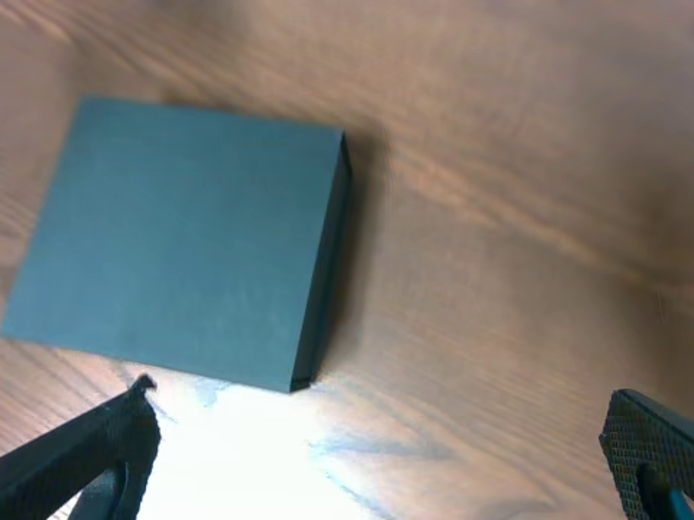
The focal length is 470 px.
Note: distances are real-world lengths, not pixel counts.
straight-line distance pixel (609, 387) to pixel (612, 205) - 5.9in.
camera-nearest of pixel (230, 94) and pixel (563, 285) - Pixel (563, 285).
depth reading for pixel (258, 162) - 13.0in.
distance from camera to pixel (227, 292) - 12.3in.
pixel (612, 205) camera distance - 15.1in.
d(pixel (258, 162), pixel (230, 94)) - 5.7in.
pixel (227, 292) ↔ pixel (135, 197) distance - 3.8in.
